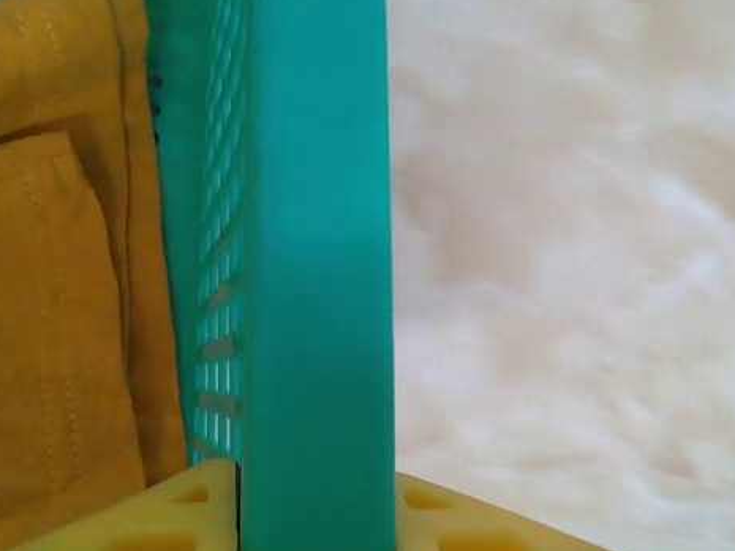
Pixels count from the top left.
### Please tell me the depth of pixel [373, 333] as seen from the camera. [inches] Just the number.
2.4

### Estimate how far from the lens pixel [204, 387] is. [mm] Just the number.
143

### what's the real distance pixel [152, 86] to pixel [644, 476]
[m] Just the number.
0.180

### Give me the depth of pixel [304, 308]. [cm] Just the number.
6.1

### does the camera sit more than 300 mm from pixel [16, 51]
No

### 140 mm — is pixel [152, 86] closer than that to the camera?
No

